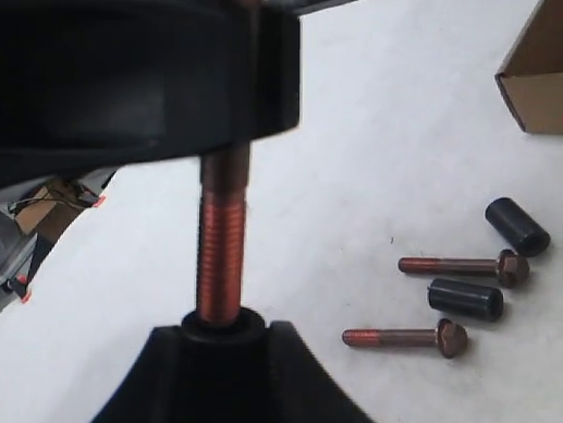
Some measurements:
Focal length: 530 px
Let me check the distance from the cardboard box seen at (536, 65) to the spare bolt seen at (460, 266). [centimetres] That's roughly 13.6 cm.
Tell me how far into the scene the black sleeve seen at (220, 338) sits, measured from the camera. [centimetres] It's roughly 10.3 cm from the lens.
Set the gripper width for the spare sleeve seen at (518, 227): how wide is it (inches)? Looks like 0.7 in.
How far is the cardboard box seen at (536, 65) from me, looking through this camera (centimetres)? The cardboard box seen at (536, 65) sits about 33.6 cm away.
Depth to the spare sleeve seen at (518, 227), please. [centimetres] It's about 30.2 cm away.
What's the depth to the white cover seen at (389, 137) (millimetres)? 440 mm from the camera.
